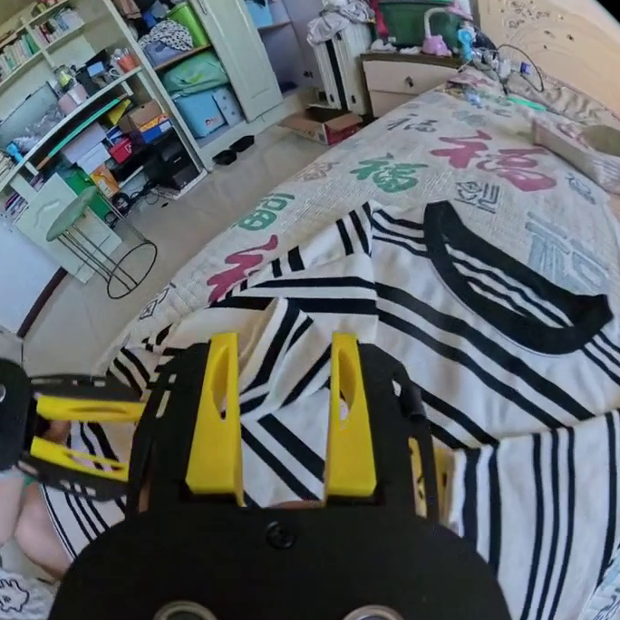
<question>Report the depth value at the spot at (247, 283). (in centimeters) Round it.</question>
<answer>28cm</answer>
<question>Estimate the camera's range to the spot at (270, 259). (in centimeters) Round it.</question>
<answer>31cm</answer>
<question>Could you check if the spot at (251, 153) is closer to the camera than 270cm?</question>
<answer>yes</answer>
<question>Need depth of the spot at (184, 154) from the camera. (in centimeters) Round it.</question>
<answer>161cm</answer>
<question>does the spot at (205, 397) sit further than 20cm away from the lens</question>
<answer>no</answer>
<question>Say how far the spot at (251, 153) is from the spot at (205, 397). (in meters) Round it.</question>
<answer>2.23m</answer>
